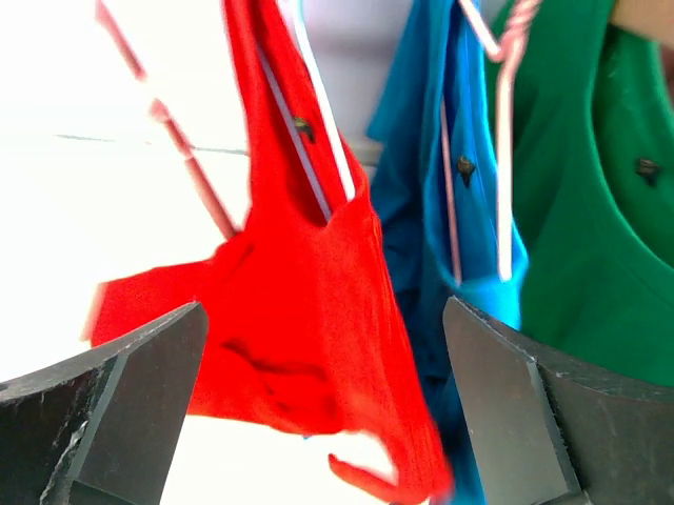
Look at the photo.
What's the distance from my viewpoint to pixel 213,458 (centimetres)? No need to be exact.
48 centimetres

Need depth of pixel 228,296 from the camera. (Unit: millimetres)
510 millimetres

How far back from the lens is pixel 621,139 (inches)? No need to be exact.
9 inches

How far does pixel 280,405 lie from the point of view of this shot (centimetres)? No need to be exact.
49 centimetres

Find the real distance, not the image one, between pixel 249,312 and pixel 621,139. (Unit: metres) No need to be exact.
0.40 metres

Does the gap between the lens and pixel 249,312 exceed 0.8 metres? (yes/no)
no

